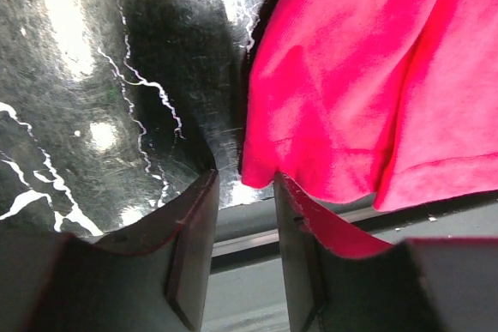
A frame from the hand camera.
1. Is the crimson cloth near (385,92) sitting left or right of the fingertips?
right
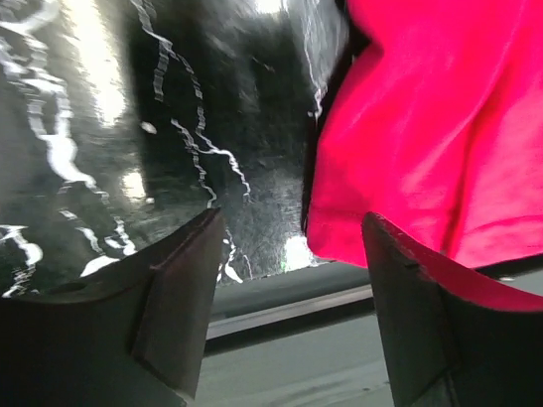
2. Is the crimson cloth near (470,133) sitting left or right of the fingertips?
right
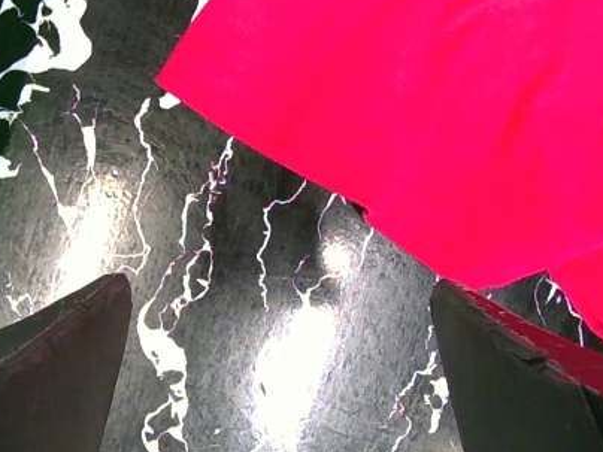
3. Is the red cloth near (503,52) sitting left or right of the fingertips?
right
